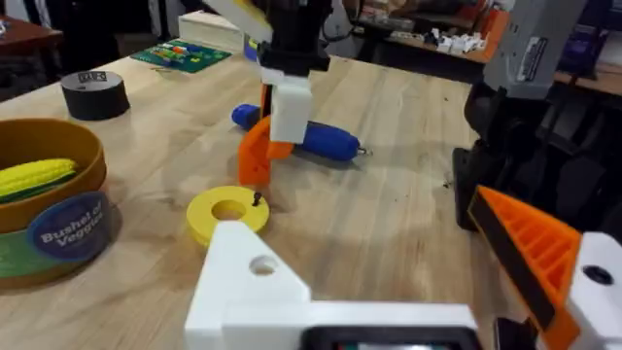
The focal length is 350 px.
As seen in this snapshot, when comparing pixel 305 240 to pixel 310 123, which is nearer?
pixel 305 240

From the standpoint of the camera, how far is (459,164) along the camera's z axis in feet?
1.73

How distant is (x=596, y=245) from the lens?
15.1cm

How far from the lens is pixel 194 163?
0.48 metres

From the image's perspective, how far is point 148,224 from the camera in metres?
0.38

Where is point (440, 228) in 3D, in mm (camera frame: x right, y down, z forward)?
(160, 61, 428)

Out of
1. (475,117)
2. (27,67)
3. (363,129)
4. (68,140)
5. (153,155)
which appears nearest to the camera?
(68,140)

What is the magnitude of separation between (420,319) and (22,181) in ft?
1.15

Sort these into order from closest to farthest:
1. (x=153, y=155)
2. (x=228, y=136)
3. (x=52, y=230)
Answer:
(x=52, y=230), (x=153, y=155), (x=228, y=136)

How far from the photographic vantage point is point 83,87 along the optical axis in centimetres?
53.1

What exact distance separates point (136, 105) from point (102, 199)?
1.097 ft

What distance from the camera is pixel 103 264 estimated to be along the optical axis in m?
0.33

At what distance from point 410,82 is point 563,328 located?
80.0cm

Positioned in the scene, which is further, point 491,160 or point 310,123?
point 310,123

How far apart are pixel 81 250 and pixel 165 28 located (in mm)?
2257

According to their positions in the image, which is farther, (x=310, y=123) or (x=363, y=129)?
(x=363, y=129)

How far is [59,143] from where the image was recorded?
354mm

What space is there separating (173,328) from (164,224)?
127mm

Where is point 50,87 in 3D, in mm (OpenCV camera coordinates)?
(-447, -157, 613)

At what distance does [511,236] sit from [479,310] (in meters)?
0.19

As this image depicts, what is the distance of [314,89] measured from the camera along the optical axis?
74.4cm

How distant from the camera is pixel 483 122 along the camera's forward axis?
0.40m

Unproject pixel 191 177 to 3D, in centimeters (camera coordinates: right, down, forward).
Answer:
(-14.9, -0.2, 45.5)
